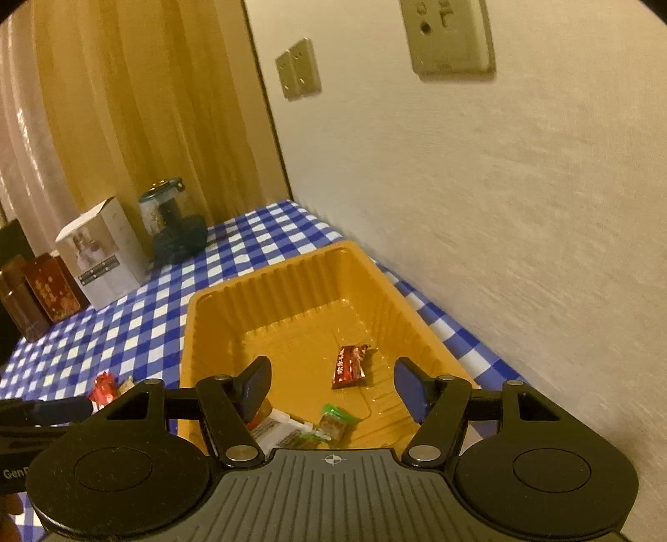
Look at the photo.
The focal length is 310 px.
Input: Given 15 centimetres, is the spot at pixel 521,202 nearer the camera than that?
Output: No
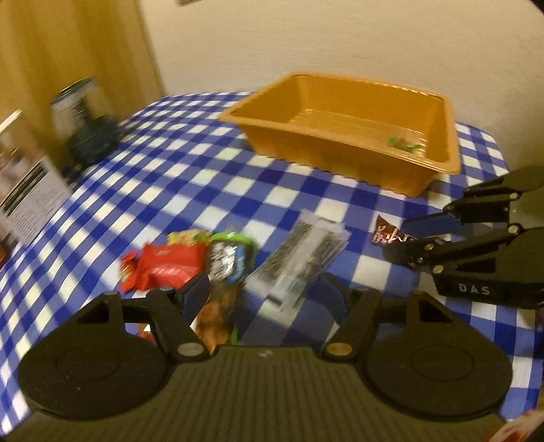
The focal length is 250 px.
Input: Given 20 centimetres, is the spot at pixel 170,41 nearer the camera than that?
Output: No
